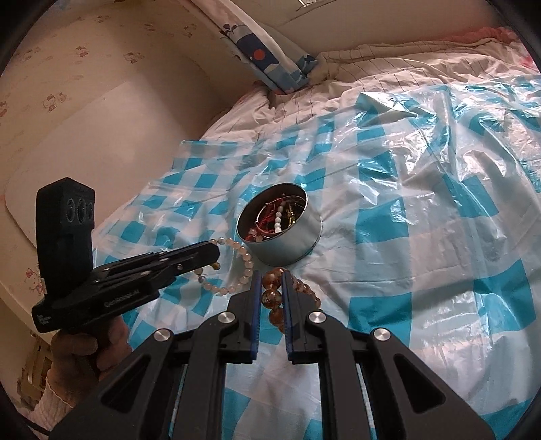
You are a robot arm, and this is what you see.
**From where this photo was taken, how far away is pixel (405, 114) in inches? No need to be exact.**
About 12 inches from the camera.

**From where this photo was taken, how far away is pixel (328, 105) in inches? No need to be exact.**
About 21 inches from the camera.

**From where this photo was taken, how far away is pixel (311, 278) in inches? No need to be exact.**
About 8 inches from the camera.

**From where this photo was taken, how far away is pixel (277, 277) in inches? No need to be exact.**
About 5 inches from the camera.

